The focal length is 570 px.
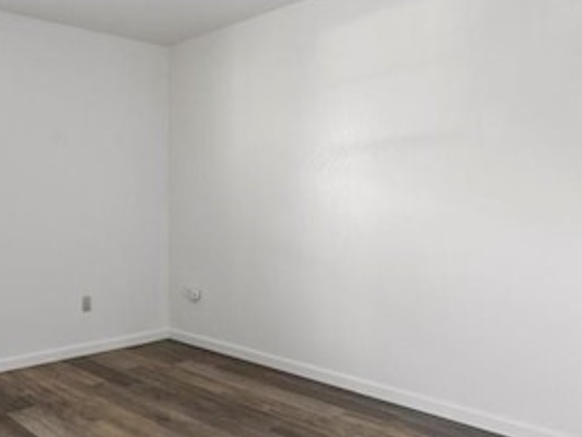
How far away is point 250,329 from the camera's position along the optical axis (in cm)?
440

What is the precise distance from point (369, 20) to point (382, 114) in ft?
1.95

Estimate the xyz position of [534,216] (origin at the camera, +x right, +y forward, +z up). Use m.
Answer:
(1.14, 3.26, 0.03)

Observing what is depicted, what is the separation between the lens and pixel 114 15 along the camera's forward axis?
3.93 meters

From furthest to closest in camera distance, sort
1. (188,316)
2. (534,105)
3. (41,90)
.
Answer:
1. (188,316)
2. (41,90)
3. (534,105)

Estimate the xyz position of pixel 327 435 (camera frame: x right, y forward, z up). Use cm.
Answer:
(14, 317, -110)

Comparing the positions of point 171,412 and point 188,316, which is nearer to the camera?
point 171,412

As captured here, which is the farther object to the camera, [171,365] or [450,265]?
[171,365]

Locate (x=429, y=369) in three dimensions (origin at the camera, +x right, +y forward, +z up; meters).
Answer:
(0.71, 3.61, -0.84)

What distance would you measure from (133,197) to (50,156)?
0.85 metres

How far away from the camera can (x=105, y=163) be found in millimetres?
4378

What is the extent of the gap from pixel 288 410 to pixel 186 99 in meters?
2.60

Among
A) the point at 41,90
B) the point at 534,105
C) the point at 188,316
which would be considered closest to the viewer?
the point at 534,105

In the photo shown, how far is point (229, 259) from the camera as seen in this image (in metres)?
4.51

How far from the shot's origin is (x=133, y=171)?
4611 millimetres

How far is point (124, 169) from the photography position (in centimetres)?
453

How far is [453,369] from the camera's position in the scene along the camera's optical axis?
11.6ft

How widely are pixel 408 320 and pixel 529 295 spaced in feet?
2.18

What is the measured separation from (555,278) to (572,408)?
1.99 feet

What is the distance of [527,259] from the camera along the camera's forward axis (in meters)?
3.28

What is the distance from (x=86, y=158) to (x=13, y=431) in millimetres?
2146

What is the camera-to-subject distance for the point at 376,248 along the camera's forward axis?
3.77 m
